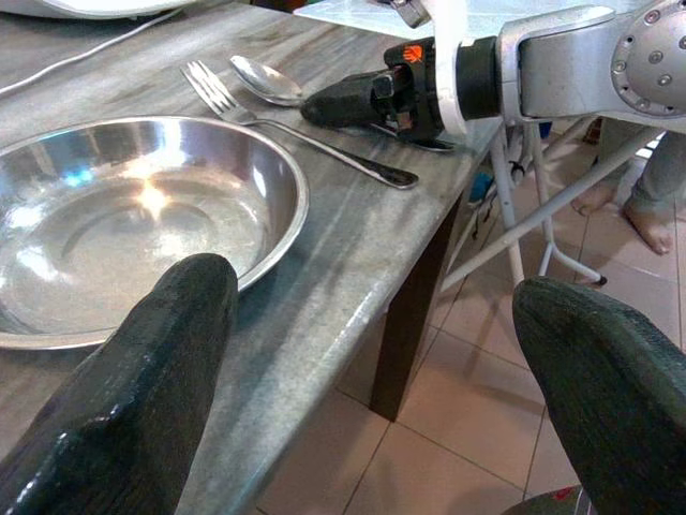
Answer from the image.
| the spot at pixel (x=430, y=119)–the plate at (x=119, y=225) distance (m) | 0.194 |
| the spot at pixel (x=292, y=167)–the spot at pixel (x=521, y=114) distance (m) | 0.143 |
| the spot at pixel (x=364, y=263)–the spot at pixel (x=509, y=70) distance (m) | 0.139 |
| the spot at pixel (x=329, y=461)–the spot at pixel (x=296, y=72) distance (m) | 0.718 |
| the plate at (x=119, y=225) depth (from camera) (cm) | 22.4 |
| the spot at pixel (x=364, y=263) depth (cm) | 21.9 |
